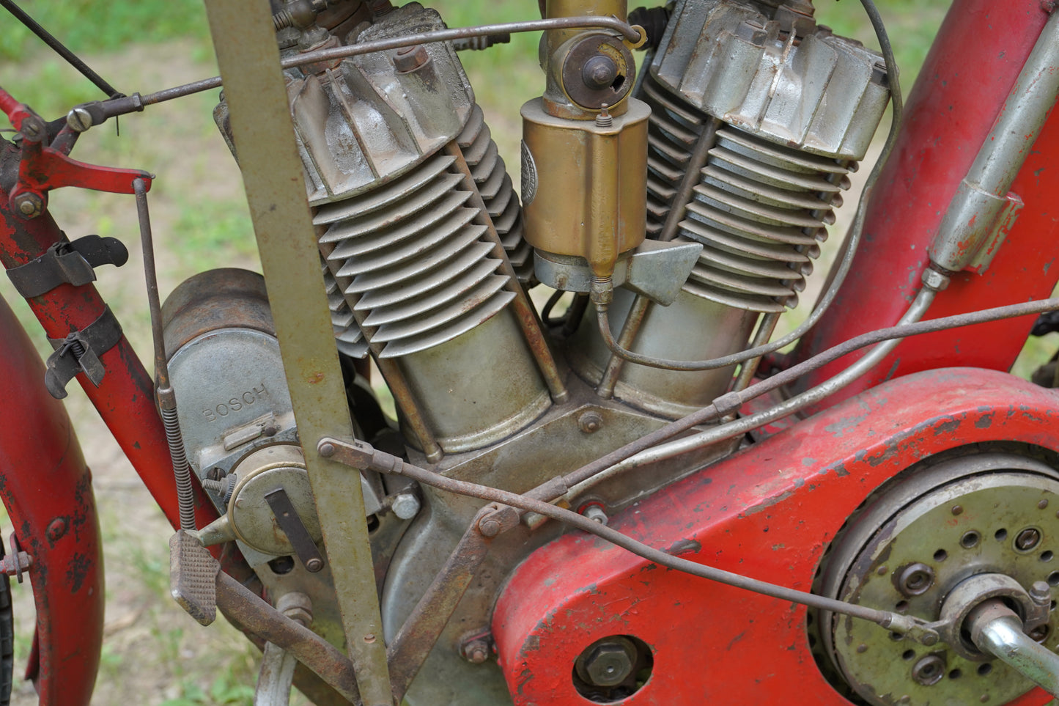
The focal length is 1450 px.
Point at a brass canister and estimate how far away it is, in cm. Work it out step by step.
Pixel: (585, 182)
Opposite edges: (580, 121), (593, 273)
Apparent size = sqrt((593 - 580)^2 + (273 - 121)^2) = 153 px
Real size: about 9.9 cm
Depth = focal length * real size / apparent size = 1450 * 9.9 / 153 = 93.8 cm
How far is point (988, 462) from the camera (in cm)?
103.8
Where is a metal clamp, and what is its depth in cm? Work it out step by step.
Pixel: (68, 264)
Opposite edges: (12, 283), (124, 245)
Apparent size = sqrt((124 - 12)^2 + (283 - 245)^2) = 118 px
Real size: about 8.0 cm
Depth = focal length * real size / apparent size = 1450 * 8.0 / 118 = 98.3 cm
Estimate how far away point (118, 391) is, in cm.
103.1
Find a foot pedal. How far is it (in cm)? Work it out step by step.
Pixel: (193, 577)
Opposite edges: (181, 530), (206, 624)
Apparent size = sqrt((206 - 181)^2 + (624 - 530)^2) = 97 px
Real size: about 6.2 cm
Depth = focal length * real size / apparent size = 1450 * 6.2 / 97 = 92.7 cm
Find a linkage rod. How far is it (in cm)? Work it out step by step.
Pixel: (618, 539)
Opposite edges: (322, 442), (936, 637)
Apparent size = sqrt((936 - 322)^2 + (637 - 442)^2) = 644 px
Real size: about 43.1 cm
Depth = focal length * real size / apparent size = 1450 * 43.1 / 644 = 97.0 cm
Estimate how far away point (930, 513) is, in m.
1.02
